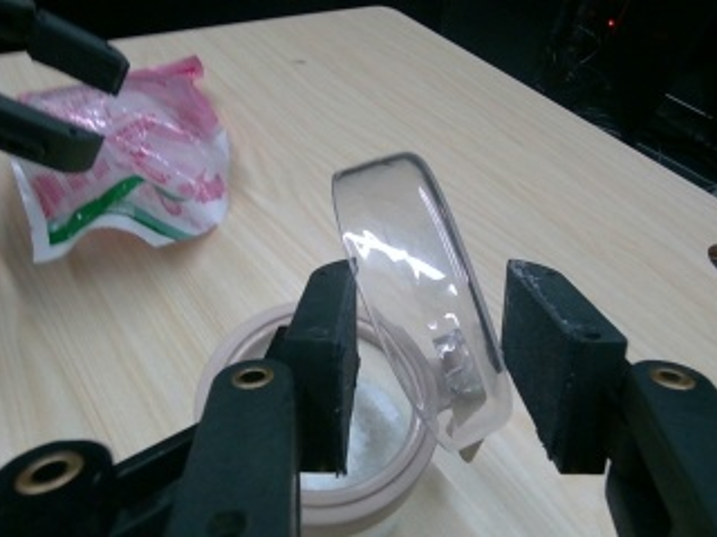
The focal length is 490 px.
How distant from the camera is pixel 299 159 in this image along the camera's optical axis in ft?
1.32

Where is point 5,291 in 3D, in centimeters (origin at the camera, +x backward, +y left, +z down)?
(-28.6, 19.9, 1.3)

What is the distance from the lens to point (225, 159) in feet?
1.12

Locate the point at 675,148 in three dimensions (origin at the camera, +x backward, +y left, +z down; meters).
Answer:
(-1.819, -1.241, -0.470)

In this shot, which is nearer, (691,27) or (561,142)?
(561,142)

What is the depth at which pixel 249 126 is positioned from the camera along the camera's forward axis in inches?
16.91

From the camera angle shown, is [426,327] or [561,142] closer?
[426,327]

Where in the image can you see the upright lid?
[408, 245]

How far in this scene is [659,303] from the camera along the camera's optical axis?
33.7cm

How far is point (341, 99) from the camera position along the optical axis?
482mm

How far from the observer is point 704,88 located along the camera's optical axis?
1.76 meters

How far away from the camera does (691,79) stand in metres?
1.83

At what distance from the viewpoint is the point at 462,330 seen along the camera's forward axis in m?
0.10

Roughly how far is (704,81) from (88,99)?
216.0 cm

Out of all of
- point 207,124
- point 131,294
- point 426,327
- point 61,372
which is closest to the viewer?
point 426,327

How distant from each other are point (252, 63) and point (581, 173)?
34.7cm

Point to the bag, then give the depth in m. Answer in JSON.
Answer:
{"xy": [137, 157], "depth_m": 0.305}

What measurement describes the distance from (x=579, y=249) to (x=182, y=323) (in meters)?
0.29

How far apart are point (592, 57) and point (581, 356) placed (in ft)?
6.79
